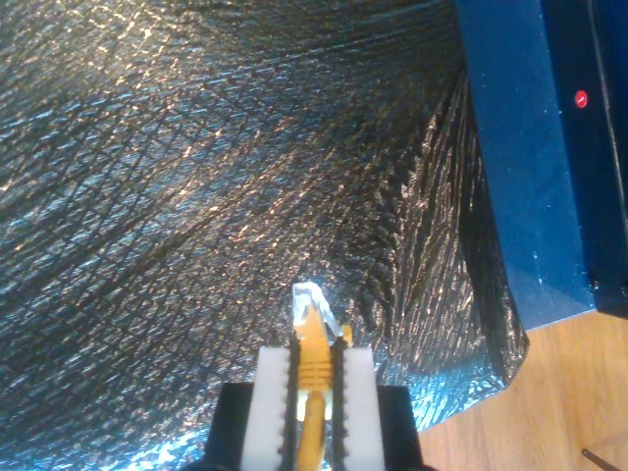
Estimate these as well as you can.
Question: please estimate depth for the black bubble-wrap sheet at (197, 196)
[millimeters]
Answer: Approximately 304mm

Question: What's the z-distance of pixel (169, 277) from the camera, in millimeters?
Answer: Approximately 300mm

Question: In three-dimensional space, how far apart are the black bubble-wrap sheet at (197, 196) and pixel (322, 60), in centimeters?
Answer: Approximately 9.8cm

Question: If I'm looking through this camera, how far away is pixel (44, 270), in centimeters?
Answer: Approximately 28.5cm

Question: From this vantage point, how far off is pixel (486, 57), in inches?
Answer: Approximately 15.1in

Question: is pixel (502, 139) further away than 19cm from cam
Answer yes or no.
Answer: Yes

